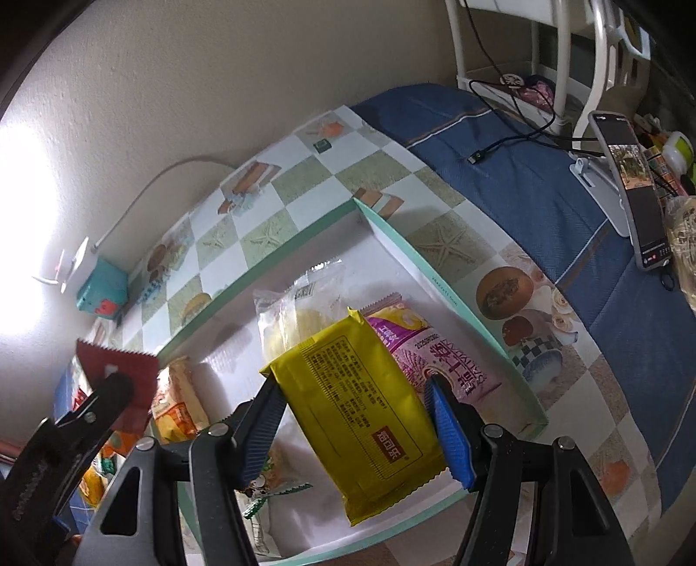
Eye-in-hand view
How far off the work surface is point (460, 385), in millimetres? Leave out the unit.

51

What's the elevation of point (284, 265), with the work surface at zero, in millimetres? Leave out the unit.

15

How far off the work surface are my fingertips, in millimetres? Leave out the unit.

66

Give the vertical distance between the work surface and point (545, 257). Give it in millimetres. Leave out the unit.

0

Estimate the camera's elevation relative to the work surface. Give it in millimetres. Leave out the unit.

195

